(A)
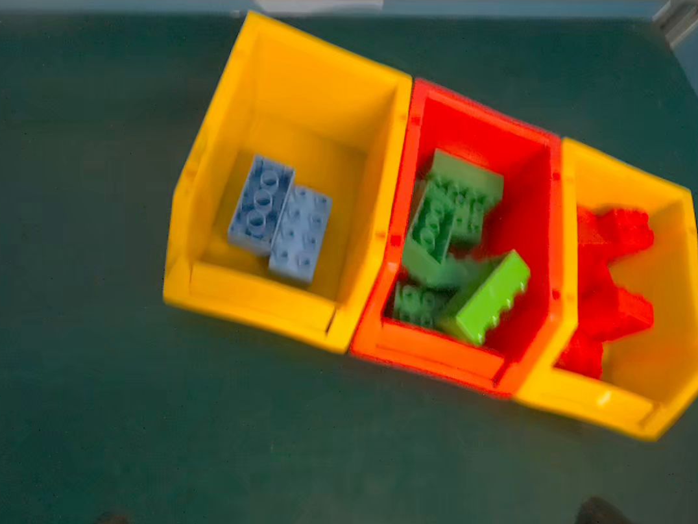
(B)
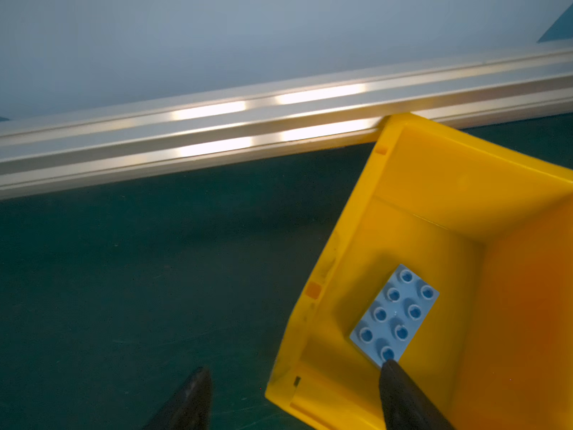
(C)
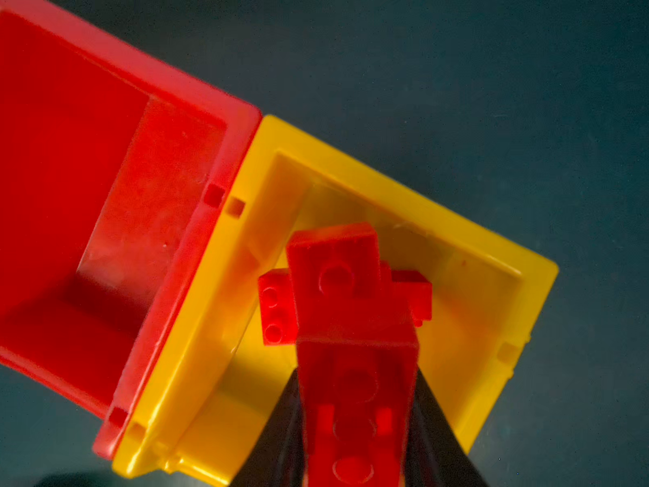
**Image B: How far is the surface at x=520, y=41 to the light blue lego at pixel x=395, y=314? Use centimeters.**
23.6 centimeters

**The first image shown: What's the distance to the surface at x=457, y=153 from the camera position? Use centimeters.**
35.9 centimeters

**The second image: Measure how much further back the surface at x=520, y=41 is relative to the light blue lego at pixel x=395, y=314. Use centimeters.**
5.7 centimeters

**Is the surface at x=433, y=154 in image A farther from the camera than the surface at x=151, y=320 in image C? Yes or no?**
Yes

